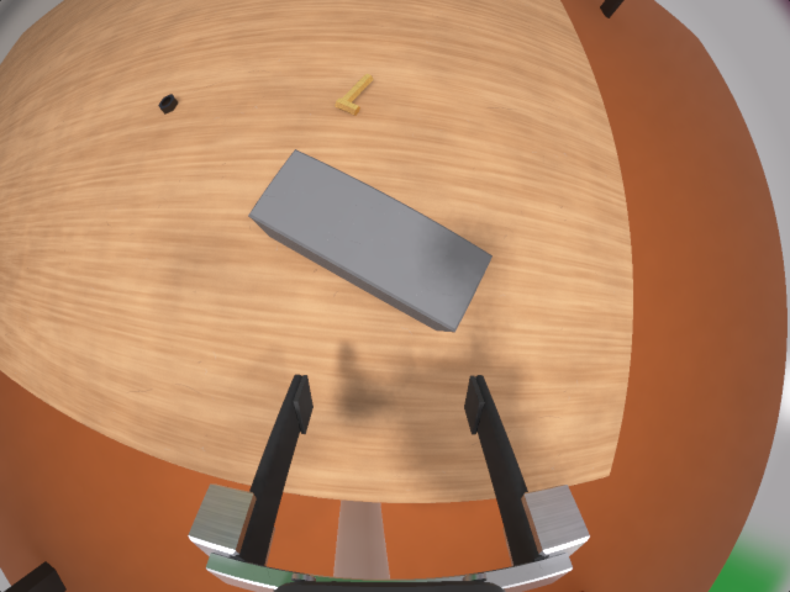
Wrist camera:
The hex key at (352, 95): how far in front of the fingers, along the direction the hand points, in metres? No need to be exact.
0.13 metres

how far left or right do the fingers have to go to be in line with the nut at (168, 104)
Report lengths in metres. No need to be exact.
left 0.19 metres

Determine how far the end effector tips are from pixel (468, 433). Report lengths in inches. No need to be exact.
4 inches

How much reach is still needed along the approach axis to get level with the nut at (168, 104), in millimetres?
127 millimetres

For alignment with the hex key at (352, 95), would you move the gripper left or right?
left

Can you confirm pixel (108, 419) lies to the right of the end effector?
no

